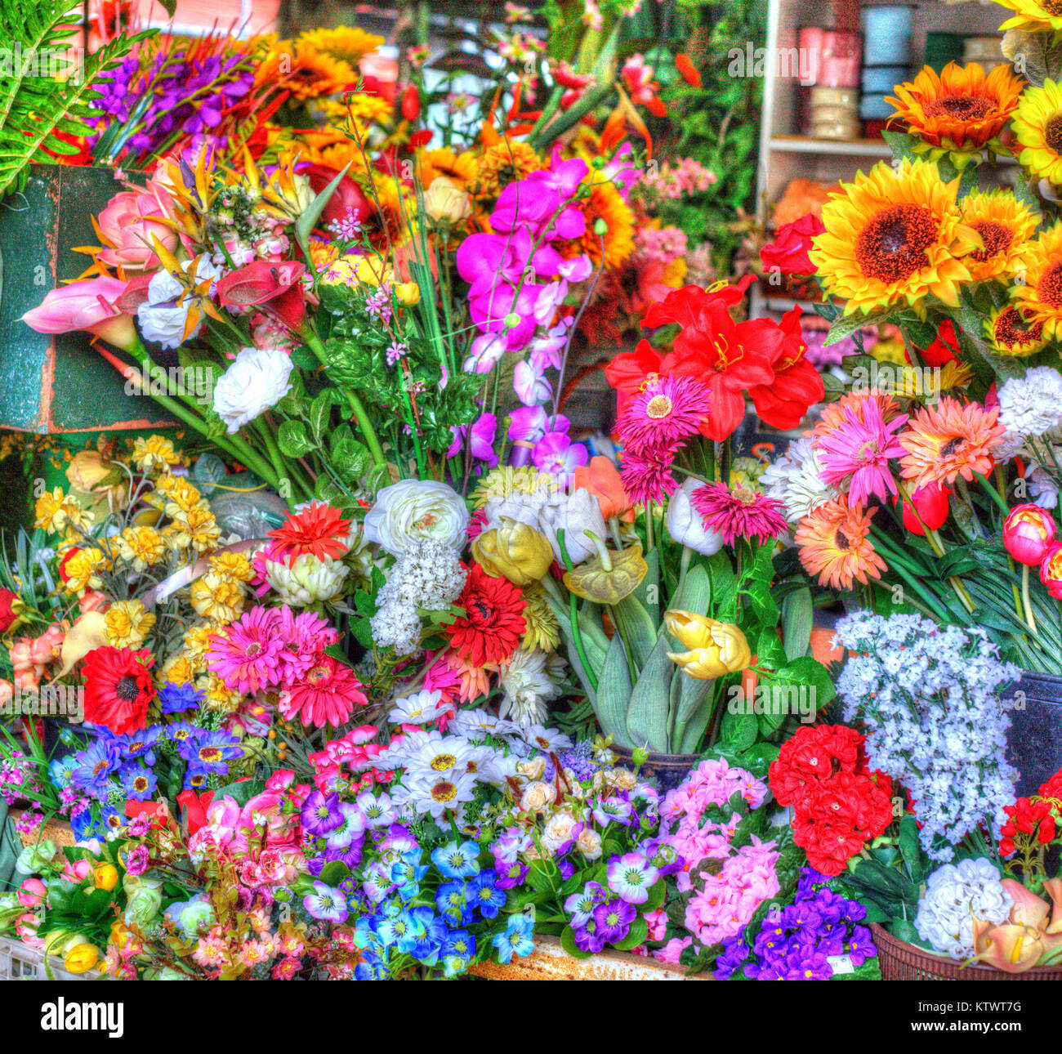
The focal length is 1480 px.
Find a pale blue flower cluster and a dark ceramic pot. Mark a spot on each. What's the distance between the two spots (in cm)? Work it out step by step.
Pale blue flower cluster: pixel (933, 720), depth ≈ 135.0 cm
Dark ceramic pot: pixel (661, 767), depth ≈ 149.9 cm
Difference across the image ≈ 24.5 cm
Depth difference = 149.9 - 135.0 = 14.9 cm
Straight-line distance = √(difference across the image² + depth difference²) = √(24.5² + 14.9²) = 28.7 cm
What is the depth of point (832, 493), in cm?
149.1
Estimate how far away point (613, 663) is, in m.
1.532
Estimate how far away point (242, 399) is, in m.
1.600
